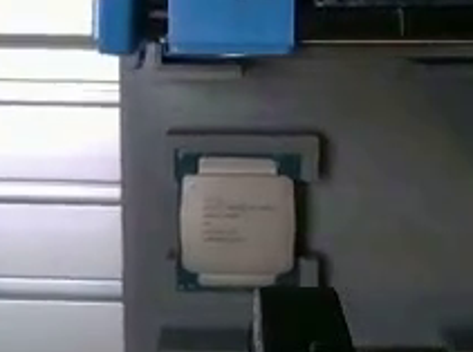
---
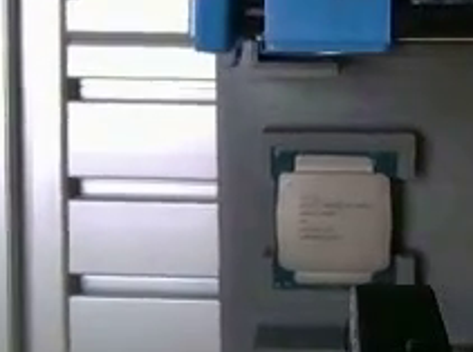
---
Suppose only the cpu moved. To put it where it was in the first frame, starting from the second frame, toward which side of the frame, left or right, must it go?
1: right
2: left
2

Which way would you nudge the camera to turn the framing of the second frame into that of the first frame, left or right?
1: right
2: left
1

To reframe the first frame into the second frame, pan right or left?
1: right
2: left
2

